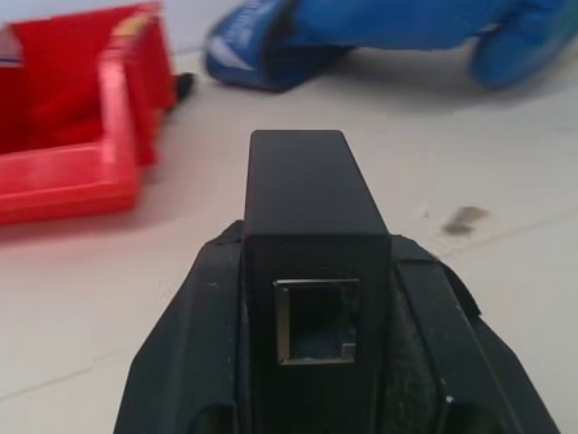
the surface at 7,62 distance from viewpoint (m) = 0.375
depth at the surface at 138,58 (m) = 0.325
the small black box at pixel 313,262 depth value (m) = 0.070
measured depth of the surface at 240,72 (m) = 0.447
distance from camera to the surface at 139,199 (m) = 0.311
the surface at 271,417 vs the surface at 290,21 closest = surface at 271,417
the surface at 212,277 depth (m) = 0.072
